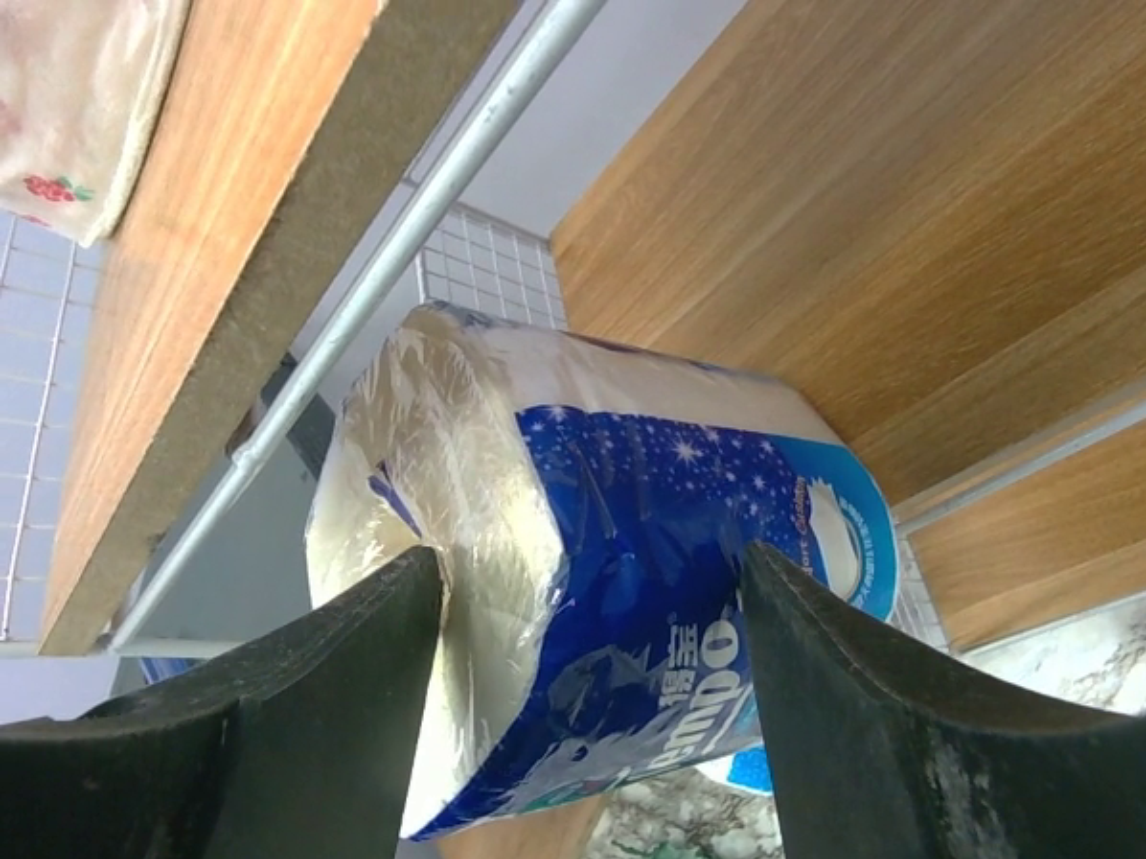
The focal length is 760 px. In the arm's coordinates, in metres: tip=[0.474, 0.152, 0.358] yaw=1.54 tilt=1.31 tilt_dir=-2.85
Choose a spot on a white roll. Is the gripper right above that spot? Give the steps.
White roll: at (589, 484)
Spot straight below the gripper: (587, 563)
Error right in the picture ≈ 0.020 m
Error up in the picture ≈ 0.010 m
Picture right, in the arm's axes = (cos(yaw), sin(yaw)) = (cos(1.54), sin(1.54)) = (0.031, 1.000)
Picture up, in the arm's axes = (-sin(yaw), cos(yaw)) = (-1.000, 0.031)
Move = error right · picture right + error up · picture up = 0.020 · (0.031, 1.000) + 0.010 · (-1.000, 0.031) = (-0.009, 0.020) m
New position = tip + move = (0.474, 0.152) + (-0.009, 0.020) = (0.465, 0.172) m
Length of the move = √((-0.009)² + 0.020²) = 0.022 m
Lined up (within 0.02 m)? 0.022 ≥ 0.02, so no
